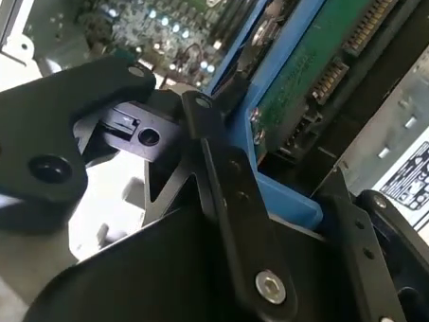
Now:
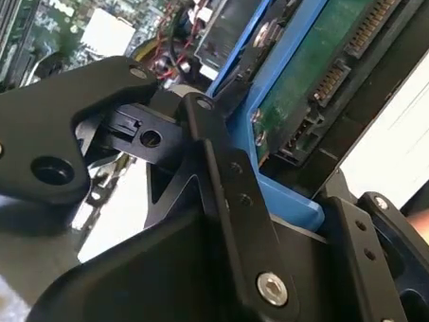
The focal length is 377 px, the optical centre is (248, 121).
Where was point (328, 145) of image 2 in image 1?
moved
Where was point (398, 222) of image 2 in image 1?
on the gripper
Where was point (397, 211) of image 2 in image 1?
on the gripper
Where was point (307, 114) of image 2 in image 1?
moved
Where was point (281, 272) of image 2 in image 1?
on the gripper
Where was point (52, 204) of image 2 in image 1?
on the gripper
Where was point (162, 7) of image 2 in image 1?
out of view
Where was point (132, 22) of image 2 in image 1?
out of view
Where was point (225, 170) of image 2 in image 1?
on the gripper
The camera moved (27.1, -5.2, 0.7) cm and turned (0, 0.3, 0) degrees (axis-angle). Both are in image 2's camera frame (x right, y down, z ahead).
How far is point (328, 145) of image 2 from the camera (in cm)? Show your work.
Same point in image 1: it moved, so can't triangulate
Depth by eye: about 11.9 cm
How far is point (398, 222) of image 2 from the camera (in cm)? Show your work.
Same point in image 1: it moves with the camera, so can't triangulate
Depth by eye: about 11.7 cm
